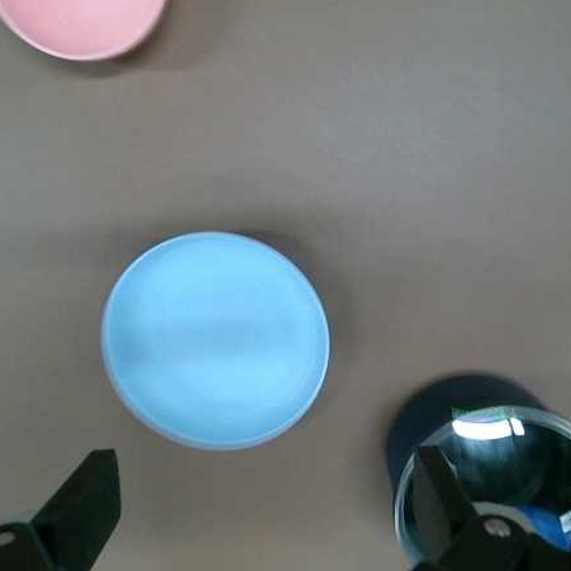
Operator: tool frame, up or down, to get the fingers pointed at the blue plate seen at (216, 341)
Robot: down
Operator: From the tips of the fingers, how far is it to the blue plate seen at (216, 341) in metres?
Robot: 0.285 m
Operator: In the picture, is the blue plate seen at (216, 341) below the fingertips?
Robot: no
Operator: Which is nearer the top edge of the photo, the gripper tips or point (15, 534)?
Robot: the gripper tips
